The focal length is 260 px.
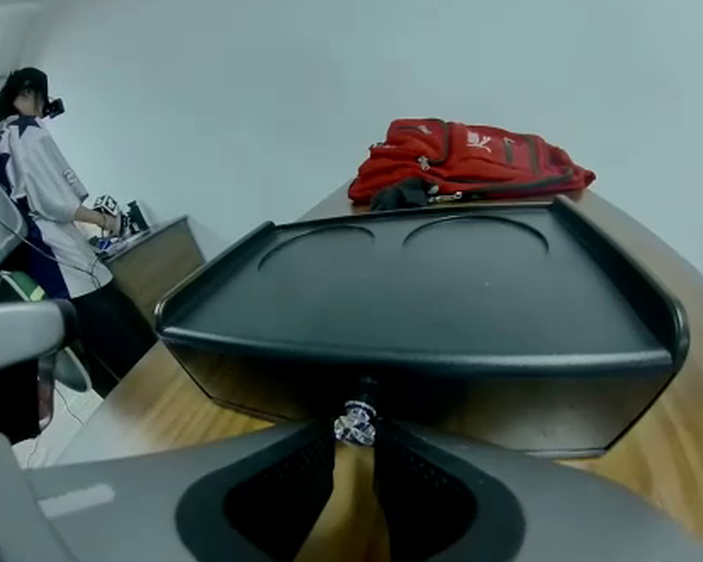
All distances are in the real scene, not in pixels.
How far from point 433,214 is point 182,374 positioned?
0.819 feet

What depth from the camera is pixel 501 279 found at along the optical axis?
106 mm

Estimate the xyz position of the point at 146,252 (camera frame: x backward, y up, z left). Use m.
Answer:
(-1.000, 0.145, 0.931)

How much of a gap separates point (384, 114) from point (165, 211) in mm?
1216

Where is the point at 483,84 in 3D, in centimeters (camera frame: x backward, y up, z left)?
(-58.7, 56.5, -36.5)

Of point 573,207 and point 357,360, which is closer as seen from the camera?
point 357,360

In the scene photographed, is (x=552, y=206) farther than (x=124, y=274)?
No

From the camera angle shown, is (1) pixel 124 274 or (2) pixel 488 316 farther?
(1) pixel 124 274

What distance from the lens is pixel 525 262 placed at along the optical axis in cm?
11.2

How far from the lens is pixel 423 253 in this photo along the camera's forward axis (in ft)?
0.473

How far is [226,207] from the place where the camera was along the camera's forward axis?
1.084 meters

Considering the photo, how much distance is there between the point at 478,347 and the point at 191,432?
0.187m

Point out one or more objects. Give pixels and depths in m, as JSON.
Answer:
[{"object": "small metal drawer knob", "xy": [354, 423], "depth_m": 0.096}]

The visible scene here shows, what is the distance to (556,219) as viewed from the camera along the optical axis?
0.140m

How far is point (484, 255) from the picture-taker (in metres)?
0.125

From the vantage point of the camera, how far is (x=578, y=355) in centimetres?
6.5

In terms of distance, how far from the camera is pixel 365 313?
0.387ft

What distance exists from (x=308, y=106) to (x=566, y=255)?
2.951 feet
